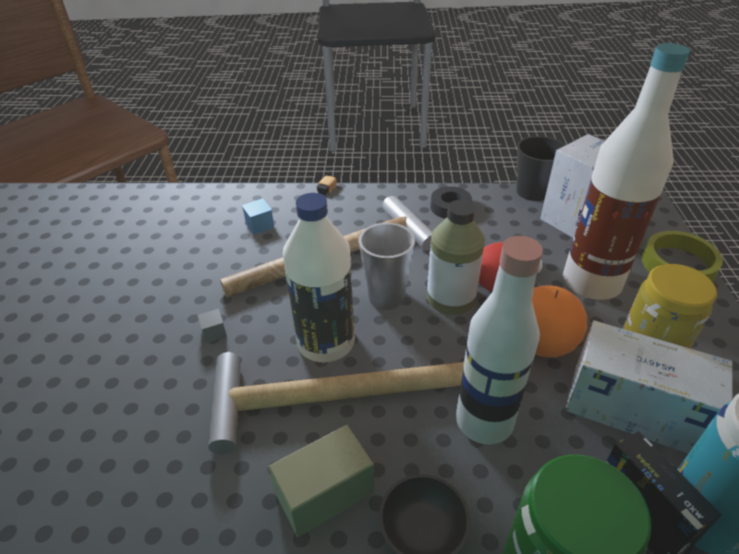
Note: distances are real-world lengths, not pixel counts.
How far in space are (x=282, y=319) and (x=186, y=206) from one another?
307 millimetres

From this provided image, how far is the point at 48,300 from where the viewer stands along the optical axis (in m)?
0.721

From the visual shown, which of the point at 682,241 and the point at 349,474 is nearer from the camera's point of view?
the point at 349,474

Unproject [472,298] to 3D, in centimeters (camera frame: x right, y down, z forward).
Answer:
(12.7, 2.7, 68.5)

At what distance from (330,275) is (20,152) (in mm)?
1281

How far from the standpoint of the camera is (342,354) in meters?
0.640

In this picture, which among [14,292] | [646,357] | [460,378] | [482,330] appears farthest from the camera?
[14,292]

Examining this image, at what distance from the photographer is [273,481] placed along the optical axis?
0.491 metres

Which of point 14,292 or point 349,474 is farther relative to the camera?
point 14,292

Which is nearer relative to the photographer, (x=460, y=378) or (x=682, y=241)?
(x=460, y=378)

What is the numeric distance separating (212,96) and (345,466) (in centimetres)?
261.2

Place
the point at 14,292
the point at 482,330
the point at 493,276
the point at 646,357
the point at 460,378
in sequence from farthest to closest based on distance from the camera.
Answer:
the point at 14,292 > the point at 493,276 > the point at 460,378 > the point at 646,357 > the point at 482,330

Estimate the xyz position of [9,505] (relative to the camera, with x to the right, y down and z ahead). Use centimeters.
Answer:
(-33.7, 21.4, 51.8)

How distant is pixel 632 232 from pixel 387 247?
28.5cm

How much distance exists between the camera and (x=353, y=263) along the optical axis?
76.6cm

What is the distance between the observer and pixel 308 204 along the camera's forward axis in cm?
52.5

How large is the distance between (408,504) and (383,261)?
0.851ft

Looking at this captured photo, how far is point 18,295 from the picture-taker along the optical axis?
730 millimetres

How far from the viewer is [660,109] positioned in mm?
556

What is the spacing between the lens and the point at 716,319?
677 mm

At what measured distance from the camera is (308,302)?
0.574 m

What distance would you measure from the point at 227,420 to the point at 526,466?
0.976 feet

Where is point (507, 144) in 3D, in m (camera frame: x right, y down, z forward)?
(0.585, -0.562, 2.347)
